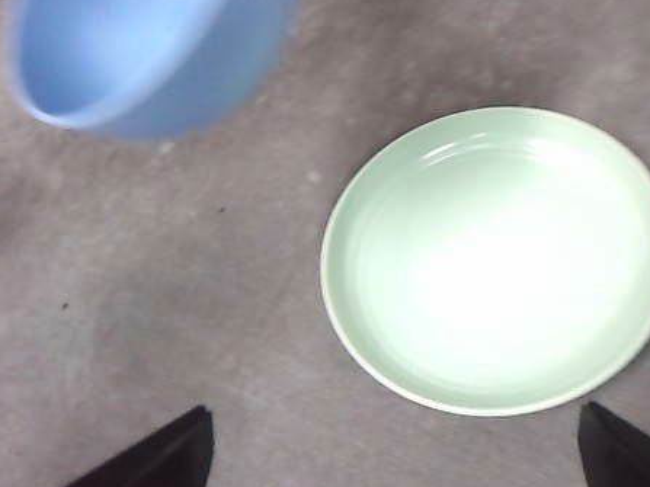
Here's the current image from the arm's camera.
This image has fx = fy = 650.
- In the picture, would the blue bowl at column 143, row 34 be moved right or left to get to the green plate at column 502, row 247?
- Right.
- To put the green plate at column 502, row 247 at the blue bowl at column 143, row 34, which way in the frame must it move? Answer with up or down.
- Up.
